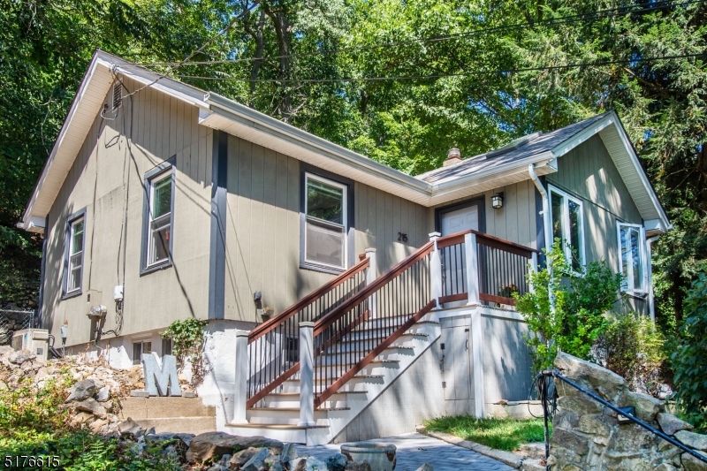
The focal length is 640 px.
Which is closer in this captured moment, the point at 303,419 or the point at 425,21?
the point at 303,419

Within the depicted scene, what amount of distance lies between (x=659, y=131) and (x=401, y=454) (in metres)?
13.3

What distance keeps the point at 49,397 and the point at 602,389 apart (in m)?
5.83

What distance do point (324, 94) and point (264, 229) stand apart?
43.0ft

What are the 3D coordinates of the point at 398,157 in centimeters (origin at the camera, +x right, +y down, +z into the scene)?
(154, -269, 2222)

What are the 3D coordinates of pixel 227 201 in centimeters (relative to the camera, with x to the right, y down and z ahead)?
(-173, -46, 884)

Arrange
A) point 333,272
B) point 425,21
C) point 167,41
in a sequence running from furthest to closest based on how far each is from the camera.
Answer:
point 425,21 → point 167,41 → point 333,272

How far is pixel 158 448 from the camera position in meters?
5.04

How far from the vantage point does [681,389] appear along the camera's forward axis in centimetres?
523

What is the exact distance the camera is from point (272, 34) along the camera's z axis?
24.5 m

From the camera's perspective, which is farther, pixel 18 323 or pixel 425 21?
pixel 425 21

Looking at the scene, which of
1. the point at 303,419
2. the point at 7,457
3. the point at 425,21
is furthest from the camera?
the point at 425,21

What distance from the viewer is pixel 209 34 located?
2356 centimetres

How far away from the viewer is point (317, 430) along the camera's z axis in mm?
7059

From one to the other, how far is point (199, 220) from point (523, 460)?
215 inches

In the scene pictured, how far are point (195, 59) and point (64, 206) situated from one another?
820cm

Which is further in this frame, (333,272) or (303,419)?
(333,272)

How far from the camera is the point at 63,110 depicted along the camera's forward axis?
58.1 ft

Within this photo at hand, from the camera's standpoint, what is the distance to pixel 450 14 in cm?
2184

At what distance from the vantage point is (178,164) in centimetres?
967

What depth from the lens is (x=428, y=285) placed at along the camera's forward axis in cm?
998

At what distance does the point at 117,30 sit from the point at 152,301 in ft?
20.1

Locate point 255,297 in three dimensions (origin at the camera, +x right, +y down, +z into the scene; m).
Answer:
(-1.36, 0.86, 8.92)
